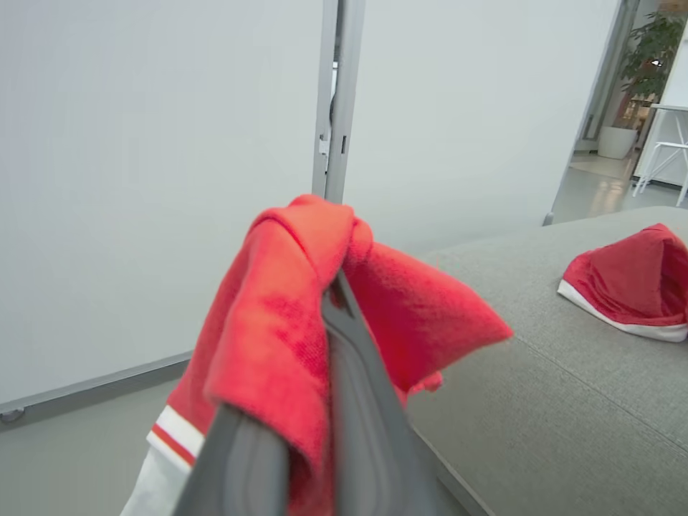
Operator: Estimate depth: point column 573, row 302.
a) 842 mm b) 267 mm c) 474 mm
Robot: c
Operator: Find the distance between point column 566, row 89 and point column 573, row 302.
a) 237 mm b) 934 mm c) 470 mm
Robot: b
Operator: Tell me the distance from the viewpoint to point column 684, row 173.
a) 30842 mm b) 7106 mm c) 3411 mm d) 14804 mm
Robot: c
Operator: I'm trying to figure out how much farther back point column 566, row 89 is than point column 322, row 385. Any idea?
a) 1042 mm b) 516 mm
Robot: a
Operator: How far does the camera sit from point column 134, row 438?
a) 178 mm b) 322 mm c) 1051 mm d) 581 mm
Robot: d
Operator: I'm trying to tell which is farther from the camera, point column 137, row 56 or point column 404, row 75.
a) point column 137, row 56 b) point column 404, row 75
Robot: b
